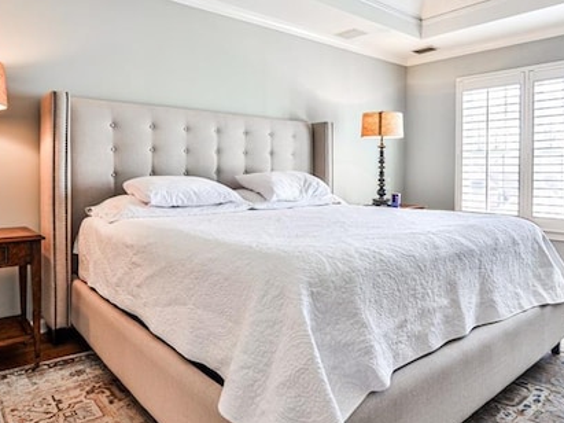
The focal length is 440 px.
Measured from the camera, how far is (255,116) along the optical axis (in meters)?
3.75

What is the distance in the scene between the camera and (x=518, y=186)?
13.6 ft

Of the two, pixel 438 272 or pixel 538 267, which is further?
pixel 538 267

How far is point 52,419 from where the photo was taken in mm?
1919

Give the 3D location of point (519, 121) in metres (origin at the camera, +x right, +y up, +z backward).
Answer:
(2.31, 0.88, -4.09)

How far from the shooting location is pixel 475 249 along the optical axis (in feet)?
5.92

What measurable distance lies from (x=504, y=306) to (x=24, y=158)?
2802 mm

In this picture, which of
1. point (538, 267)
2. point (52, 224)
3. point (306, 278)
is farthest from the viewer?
point (52, 224)

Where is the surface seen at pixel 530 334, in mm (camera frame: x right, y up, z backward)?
(1168, -573, -2038)

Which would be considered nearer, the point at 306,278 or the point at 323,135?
the point at 306,278

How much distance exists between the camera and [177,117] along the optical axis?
10.5ft

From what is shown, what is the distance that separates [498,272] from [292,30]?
2940 mm

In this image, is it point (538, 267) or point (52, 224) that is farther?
point (52, 224)

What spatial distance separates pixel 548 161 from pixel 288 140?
7.90 ft

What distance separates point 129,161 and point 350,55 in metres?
2.63

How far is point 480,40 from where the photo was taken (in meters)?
4.18

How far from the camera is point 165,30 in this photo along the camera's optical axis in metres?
3.25

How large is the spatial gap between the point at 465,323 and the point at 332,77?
10.7 feet

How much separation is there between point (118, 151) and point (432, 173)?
11.3 ft

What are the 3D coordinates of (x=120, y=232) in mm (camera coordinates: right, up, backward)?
(-779, -97, -2199)

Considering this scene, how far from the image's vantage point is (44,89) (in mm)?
2813

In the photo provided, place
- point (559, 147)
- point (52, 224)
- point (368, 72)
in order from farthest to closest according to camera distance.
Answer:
1. point (368, 72)
2. point (559, 147)
3. point (52, 224)

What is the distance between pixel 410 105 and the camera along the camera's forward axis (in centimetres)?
510
